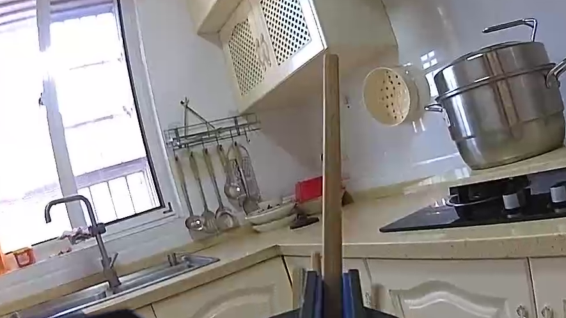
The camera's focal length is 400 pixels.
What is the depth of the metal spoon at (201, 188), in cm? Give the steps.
Real size ≈ 34.8 cm
Endpoints: (193, 151), (211, 232)
Size in the image = √((211 − 193)² + (232 − 151)²) = 83 px
Depth = focal length × real size ÷ size in the image = 400 × 34.8 ÷ 83 = 167.7 cm
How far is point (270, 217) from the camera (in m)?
1.563
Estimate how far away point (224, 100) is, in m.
1.661
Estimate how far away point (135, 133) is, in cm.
153.3
